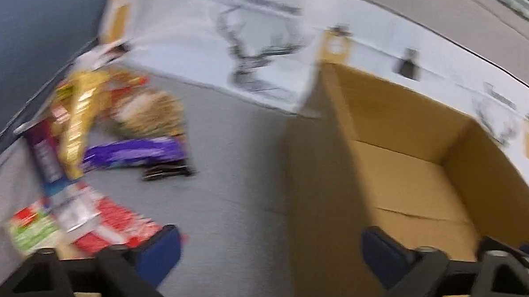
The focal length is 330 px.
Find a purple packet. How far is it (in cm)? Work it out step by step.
Pixel: (158, 150)
Endpoints: (132, 139), (134, 166)
Apparent size = √((134 - 132)² + (166 - 139)²) = 27 px
Real size ≈ 2.7 cm
Depth = focal length × real size / apparent size = 330 × 2.7 / 27 = 33.0 cm
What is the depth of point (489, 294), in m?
0.063
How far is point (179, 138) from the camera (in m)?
0.371
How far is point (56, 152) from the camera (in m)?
0.283
